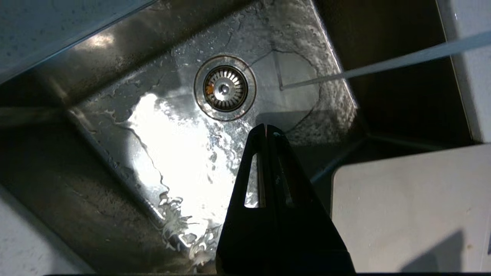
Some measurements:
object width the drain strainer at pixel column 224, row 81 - 0.115 m.
